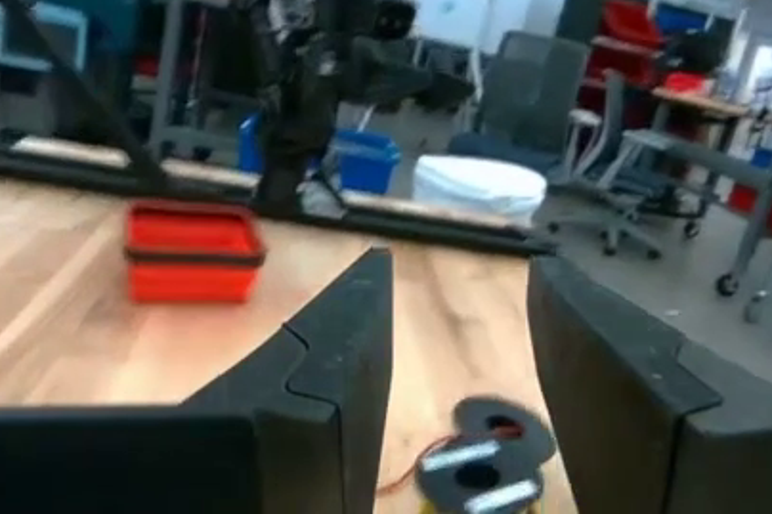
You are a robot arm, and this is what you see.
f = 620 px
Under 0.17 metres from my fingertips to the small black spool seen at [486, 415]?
No.
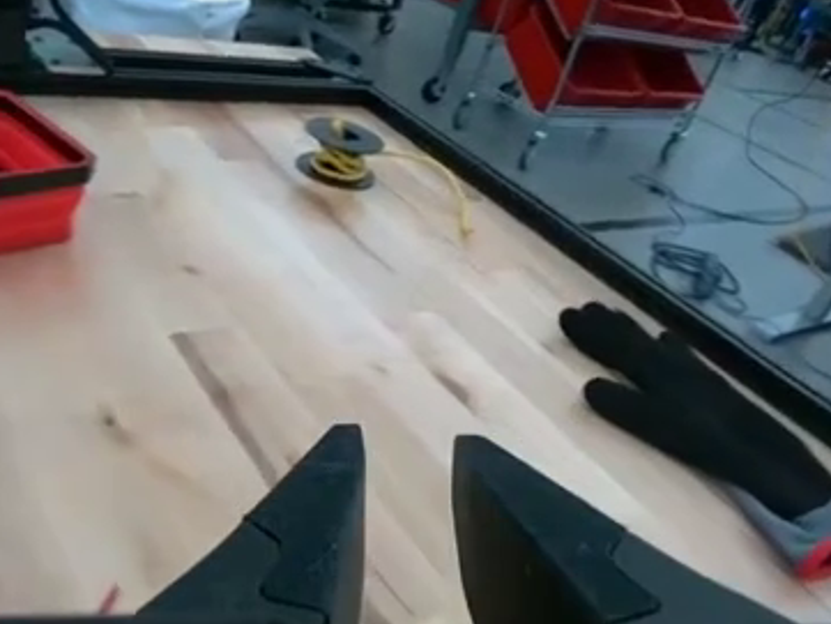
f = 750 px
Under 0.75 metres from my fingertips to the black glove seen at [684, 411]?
Yes.
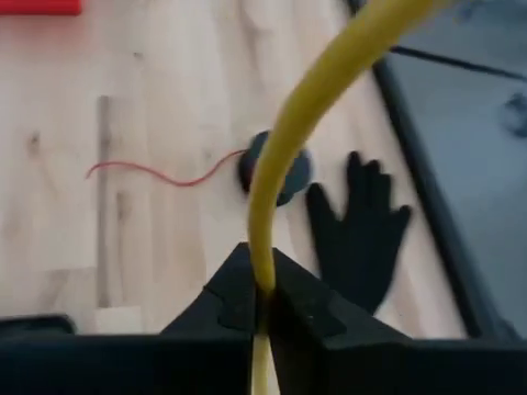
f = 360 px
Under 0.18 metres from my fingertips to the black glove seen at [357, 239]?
No.
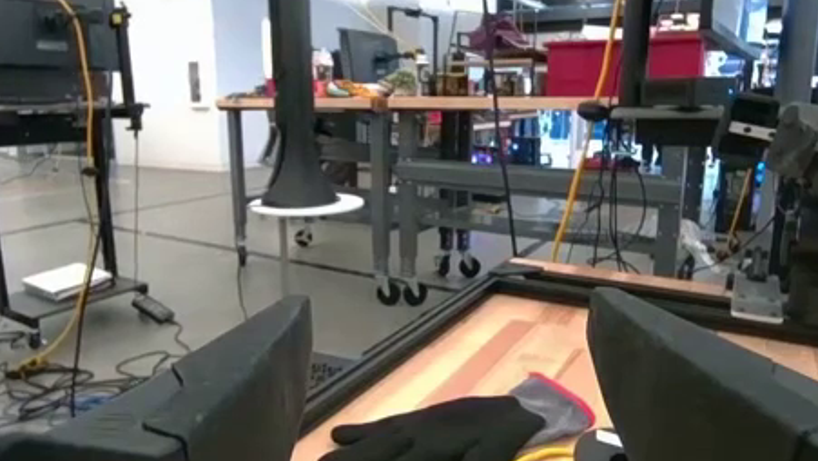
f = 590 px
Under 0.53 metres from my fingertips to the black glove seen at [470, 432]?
Yes.
